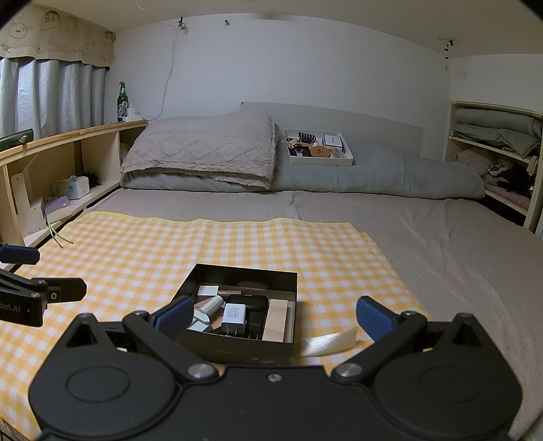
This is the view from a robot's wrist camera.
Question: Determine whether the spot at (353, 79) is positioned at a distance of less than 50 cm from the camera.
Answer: No

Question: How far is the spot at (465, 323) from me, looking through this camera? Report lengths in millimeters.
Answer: 74

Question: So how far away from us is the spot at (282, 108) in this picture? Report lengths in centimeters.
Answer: 125.4

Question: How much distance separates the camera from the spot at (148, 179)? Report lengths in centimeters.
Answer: 101.2

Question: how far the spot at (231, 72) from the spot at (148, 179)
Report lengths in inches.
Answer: 28.9

